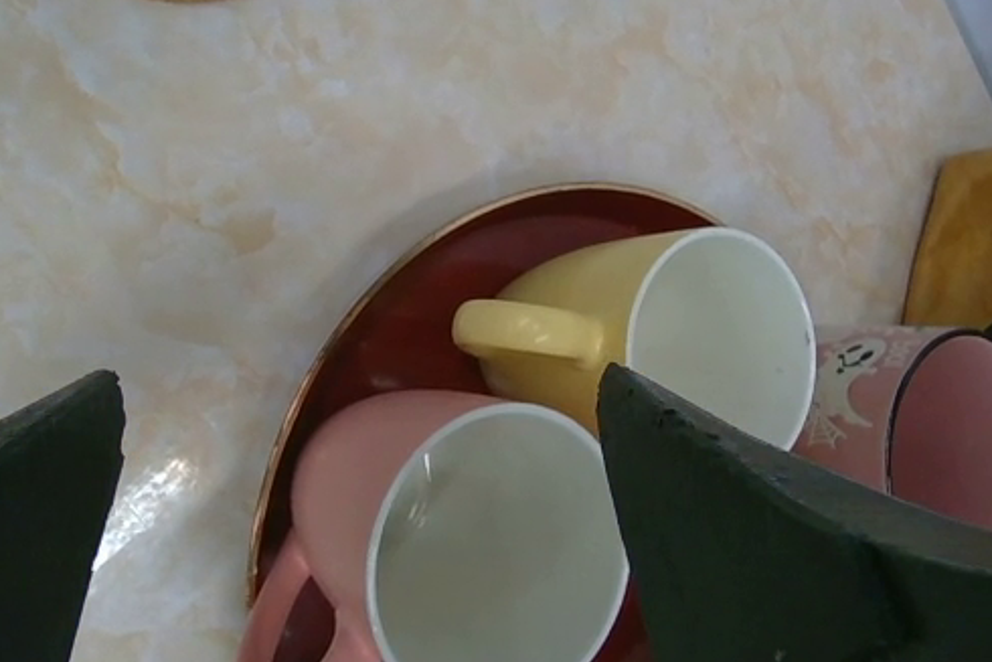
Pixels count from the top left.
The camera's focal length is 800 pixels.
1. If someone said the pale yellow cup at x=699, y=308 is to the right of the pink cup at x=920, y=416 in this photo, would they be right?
No.
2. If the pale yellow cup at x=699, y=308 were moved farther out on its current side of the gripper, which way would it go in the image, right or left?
Right.
